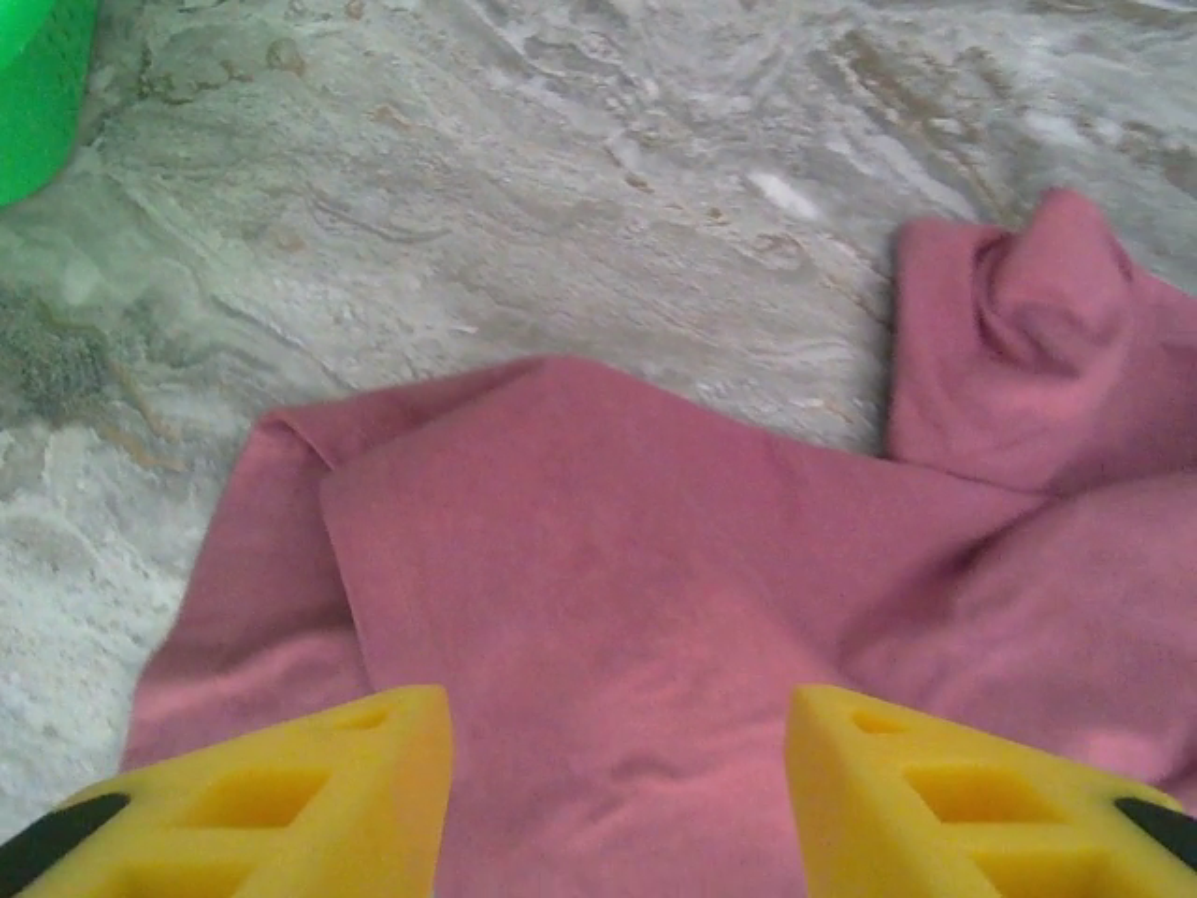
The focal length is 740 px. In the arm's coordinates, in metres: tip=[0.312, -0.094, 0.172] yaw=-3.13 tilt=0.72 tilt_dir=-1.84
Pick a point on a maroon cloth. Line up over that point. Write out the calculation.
Maroon cloth: pixel (618, 565)
Going straight down, the gripper lands at: (507, 670)
Error right in the image ≈ 0.035 m
Error up in the image ≈ 0.034 m
Image right, in the arm's axes = (cos(yaw), sin(yaw)) = (cos(-3.13), sin(-3.13)) = (-1.000, -0.012)
Image up, in the arm's axes = (-sin(yaw), cos(yaw)) = (0.012, -1.000)
Move = error right × image right + error up × image up = 0.035 × (-1.000, -0.012) + 0.034 × (0.012, -1.000) = (-0.035, -0.034) m
New position = tip + move = (0.312, -0.094) + (-0.035, -0.034) = (0.277, -0.128) m
Length of the move = √((-0.035)² + (-0.034)²) = 0.049 m
Already lined up (within 0.02 m)? 0.049 ≥ 0.02, so no
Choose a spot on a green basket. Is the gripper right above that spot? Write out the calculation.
Green basket: pixel (47, 94)
Going straight down, the gripper lands at: (507, 670)
Error right in the image ≈ -0.146 m
Error up in the image ≈ 0.168 m
Image right, in the arm's axes = (cos(yaw), sin(yaw)) = (cos(-3.13), sin(-3.13)) = (-1.000, -0.012)
Image up, in the arm's axes = (-sin(yaw), cos(yaw)) = (0.012, -1.000)
Move = error right × image right + error up × image up = -0.146 × (-1.000, -0.012) + 0.168 × (0.012, -1.000) = (0.148, -0.166) m
New position = tip + move = (0.312, -0.094) + (0.148, -0.166) = (0.460, -0.260) m
Length of the move = √(0.148² + (-0.166)²) = 0.222 m
Lined up (within 0.02 m)? 0.222 ≥ 0.02, so no
